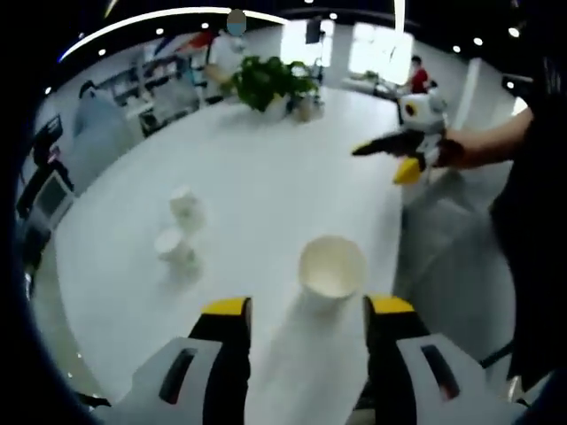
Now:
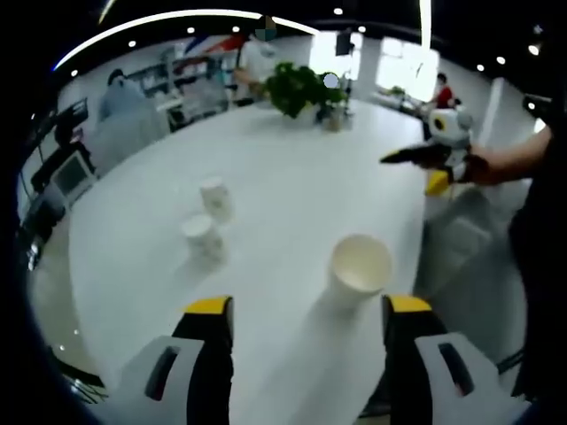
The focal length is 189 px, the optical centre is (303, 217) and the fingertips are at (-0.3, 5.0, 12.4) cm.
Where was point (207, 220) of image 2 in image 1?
[177, 232]
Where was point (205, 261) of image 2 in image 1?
[180, 274]
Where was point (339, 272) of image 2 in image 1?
[310, 279]
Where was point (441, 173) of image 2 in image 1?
[412, 162]
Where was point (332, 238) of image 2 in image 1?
[304, 238]
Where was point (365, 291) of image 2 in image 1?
[337, 297]
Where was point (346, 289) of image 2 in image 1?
[318, 296]
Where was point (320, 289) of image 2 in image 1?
[295, 293]
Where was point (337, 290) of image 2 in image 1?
[310, 296]
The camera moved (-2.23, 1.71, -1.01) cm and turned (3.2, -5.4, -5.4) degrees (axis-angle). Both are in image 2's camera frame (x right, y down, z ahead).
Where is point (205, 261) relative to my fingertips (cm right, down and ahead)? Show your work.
Match in image 1: (180, 274)
Lens distortion: too large to triangulate
Depth by eye ≈ 25.9 cm
Right of the camera ≈ -15.2 cm
Down from the camera ≈ 6.8 cm
From the fingertips = (right, down, depth) - fingertips = (-15.2, 6.8, 25.9) - (-0.3, 5.0, 12.4) = (-14.9, 1.8, 13.5) cm
Between the fingers? no
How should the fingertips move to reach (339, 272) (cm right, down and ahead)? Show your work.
Match in image 1: (310, 279)
Lens distortion: small
Corrected for the turn = (310, 279) rotated by (-3.2, 5.4, 5.4) degrees = (322, 293)
Shift in y = 293 - 272 = 21 px
Pixels from centre = 293 - 217 = 76 px
Depth = (focal length * move down - pixels from centre * move ahead) / shift = (189 * 1.71 - 76 * (-1.01)) / 21 = (323.19 - (-76.76)) / 21 = 399.95 / 21 = 19.0 cm
Right of the camera ≈ 3.8 cm
Down from the camera ≈ 5.7 cm
From the fingertips = (right, down, depth) - fingertips = (3.8, 5.7, 19.0) - (-0.3, 5.0, 12.4) = (4.1, 0.7, 6.6) cm
Between the fingers? no
